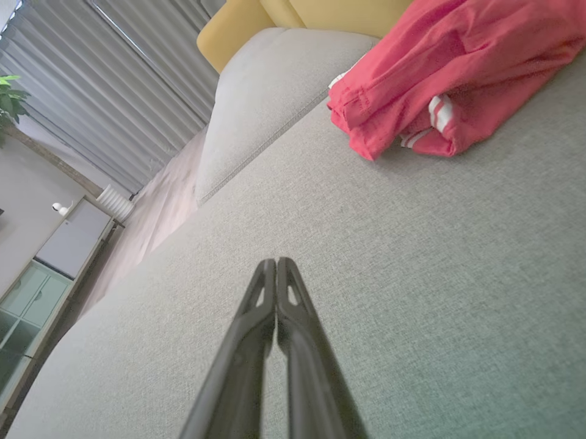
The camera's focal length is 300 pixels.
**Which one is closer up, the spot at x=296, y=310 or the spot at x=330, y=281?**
the spot at x=296, y=310

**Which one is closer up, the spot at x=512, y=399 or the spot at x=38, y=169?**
the spot at x=512, y=399

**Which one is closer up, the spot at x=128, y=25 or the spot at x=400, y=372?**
the spot at x=400, y=372

